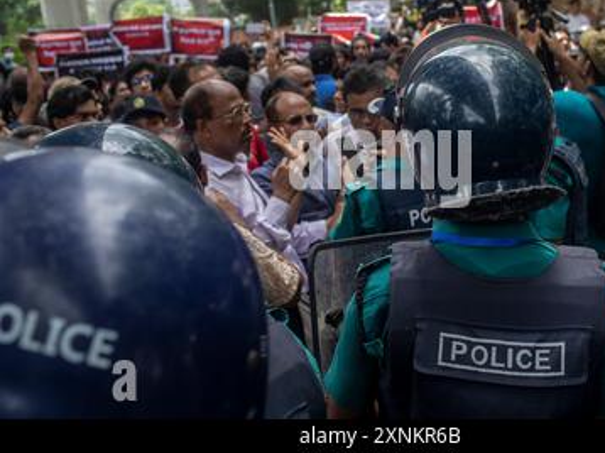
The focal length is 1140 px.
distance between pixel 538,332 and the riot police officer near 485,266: 13 centimeters.
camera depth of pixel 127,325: 133 centimeters.
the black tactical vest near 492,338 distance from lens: 175 centimeters.
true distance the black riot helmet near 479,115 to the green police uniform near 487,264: 24 centimeters.
